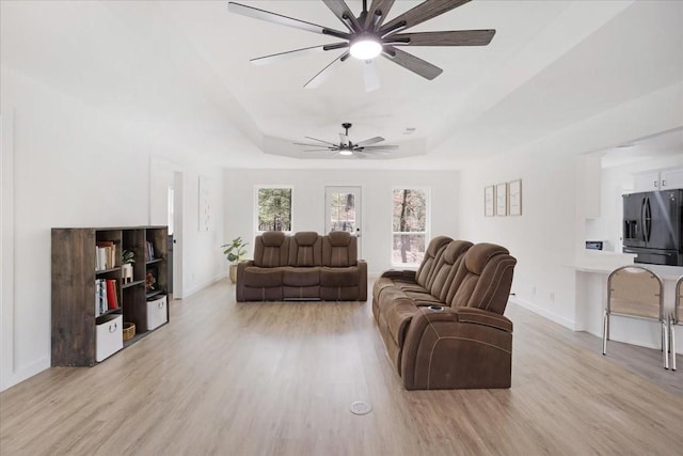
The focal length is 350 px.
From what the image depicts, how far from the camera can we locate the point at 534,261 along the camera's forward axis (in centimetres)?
494

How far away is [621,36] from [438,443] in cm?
274

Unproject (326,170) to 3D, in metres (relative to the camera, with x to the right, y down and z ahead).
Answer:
(-0.35, -1.32, 7.91)

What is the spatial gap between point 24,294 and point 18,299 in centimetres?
6

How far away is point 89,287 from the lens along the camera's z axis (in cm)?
304

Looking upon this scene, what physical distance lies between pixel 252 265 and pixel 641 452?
4.86 meters

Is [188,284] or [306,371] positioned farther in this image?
[188,284]

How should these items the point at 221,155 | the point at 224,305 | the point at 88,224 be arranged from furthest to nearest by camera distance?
the point at 221,155
the point at 224,305
the point at 88,224

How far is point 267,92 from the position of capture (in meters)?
4.04

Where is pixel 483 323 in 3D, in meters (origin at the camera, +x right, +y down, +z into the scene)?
(1.09, 0.73, 2.65)

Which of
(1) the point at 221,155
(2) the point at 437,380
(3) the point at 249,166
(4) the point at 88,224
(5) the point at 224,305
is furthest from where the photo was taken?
(3) the point at 249,166

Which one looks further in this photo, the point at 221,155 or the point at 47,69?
the point at 221,155

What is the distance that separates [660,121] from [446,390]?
3.02 m

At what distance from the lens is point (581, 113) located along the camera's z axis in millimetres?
3715

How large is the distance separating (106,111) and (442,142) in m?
4.35

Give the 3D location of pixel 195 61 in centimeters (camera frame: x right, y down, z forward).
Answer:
(-126, -144, 300)

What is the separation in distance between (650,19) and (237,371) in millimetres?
3727

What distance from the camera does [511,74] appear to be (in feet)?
10.4

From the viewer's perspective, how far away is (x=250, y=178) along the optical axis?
7.87 meters

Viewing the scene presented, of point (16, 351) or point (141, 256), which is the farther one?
point (141, 256)

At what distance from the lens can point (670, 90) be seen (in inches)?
117

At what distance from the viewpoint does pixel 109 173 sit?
3.85 meters

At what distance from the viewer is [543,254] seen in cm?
471
